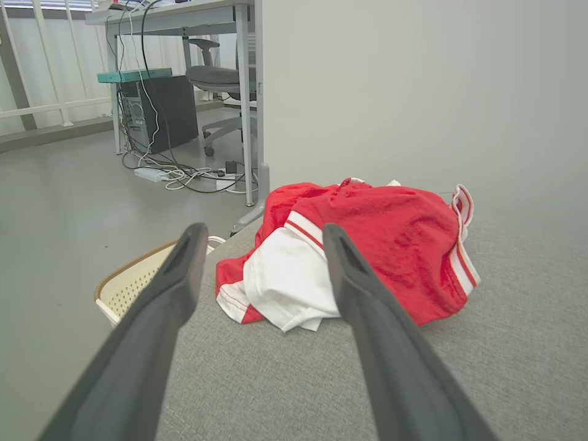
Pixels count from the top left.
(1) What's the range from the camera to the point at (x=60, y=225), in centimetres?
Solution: 118.9 centimetres.
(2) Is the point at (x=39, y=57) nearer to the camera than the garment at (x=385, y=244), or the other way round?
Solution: The garment at (x=385, y=244).
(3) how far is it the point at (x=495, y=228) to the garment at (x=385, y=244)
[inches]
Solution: 10.6 inches.
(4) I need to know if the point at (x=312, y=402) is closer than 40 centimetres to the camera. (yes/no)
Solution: Yes.
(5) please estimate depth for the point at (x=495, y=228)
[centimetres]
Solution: 44.0 centimetres.
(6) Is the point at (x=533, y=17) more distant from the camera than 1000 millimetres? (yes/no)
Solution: No.
